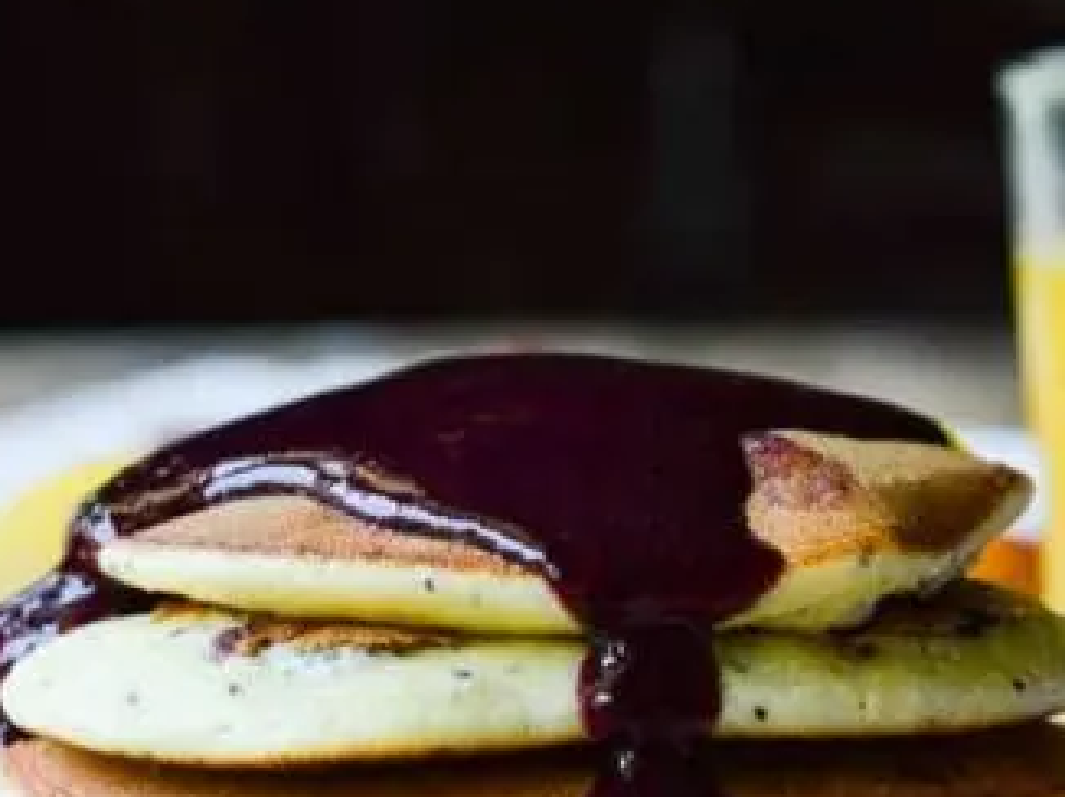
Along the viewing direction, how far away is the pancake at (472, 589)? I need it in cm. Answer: 52.5 cm.
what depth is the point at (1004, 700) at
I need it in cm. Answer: 54.6 cm.
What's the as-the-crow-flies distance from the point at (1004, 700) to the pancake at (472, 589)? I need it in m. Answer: 0.058 m.
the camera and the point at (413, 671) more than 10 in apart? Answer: Yep.
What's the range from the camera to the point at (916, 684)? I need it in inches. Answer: 21.2 in.
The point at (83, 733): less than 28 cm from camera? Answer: Nope.
